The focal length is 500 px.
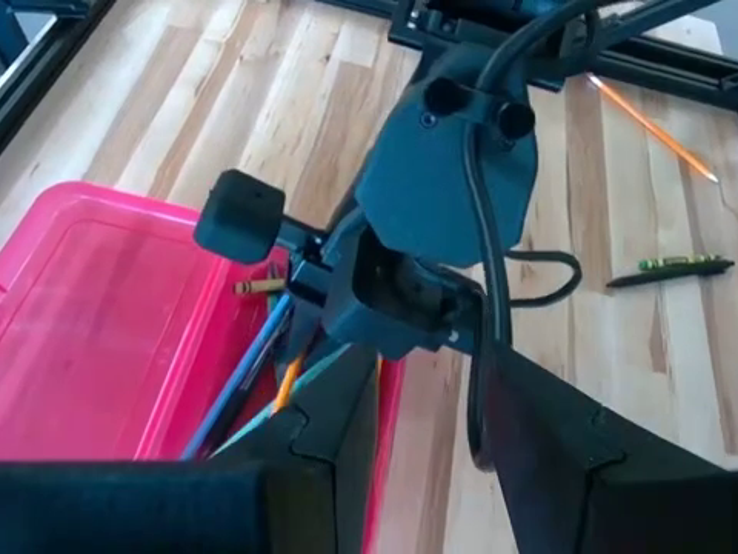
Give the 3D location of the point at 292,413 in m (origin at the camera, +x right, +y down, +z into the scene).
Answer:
(-0.011, 0.019, 0.072)

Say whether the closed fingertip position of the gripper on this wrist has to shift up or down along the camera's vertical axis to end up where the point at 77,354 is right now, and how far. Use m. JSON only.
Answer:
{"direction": "down", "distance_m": 0.036}

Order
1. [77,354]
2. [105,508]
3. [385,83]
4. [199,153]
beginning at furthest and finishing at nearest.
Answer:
[385,83] > [199,153] > [77,354] > [105,508]

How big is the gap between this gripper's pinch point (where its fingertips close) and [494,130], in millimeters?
97

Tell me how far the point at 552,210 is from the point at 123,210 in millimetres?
393

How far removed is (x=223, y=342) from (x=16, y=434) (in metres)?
0.142

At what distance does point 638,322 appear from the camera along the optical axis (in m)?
0.439

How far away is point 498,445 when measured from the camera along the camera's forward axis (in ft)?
0.299

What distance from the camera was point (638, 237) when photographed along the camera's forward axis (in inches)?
19.16

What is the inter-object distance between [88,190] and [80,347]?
0.137 meters

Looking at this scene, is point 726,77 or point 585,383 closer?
point 585,383

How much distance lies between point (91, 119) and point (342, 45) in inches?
10.62

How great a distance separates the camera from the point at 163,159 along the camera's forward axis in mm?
456

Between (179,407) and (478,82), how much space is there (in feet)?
0.962

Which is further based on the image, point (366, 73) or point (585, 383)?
point (366, 73)

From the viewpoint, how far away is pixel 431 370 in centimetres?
39.2

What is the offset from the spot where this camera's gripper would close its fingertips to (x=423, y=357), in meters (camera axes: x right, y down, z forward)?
(0.029, 0.045, 0.288)

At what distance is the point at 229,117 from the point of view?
19.28 inches

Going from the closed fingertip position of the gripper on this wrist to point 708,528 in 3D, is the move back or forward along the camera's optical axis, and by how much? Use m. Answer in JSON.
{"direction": "back", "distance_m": 0.067}

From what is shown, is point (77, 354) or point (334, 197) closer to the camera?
point (77, 354)

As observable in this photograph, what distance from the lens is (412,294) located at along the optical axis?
0.726 ft

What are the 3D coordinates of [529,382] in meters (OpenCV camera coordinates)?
(0.027, 0.018, 0.082)

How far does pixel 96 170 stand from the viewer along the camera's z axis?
17.38 inches

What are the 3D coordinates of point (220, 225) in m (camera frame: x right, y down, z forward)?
(-0.071, -0.025, 0.244)

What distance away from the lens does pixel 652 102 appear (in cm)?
59.6

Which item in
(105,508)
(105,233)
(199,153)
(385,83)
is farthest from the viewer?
(385,83)

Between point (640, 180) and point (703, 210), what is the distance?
0.074m
